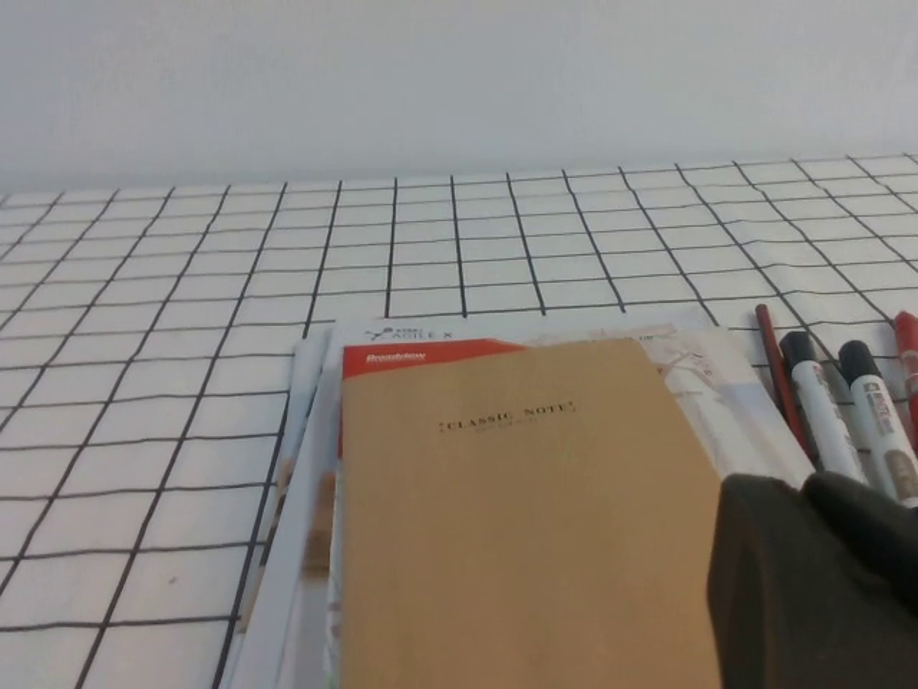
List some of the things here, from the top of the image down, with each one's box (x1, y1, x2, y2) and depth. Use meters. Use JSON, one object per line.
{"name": "red pen", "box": [754, 304, 816, 462], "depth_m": 0.433}
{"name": "red pen", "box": [894, 311, 918, 439], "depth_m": 0.473}
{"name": "white marker", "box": [780, 332, 868, 484], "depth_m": 0.373}
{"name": "brown notebook", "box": [341, 340, 720, 689], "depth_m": 0.310}
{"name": "white marker", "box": [839, 340, 918, 508], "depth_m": 0.365}

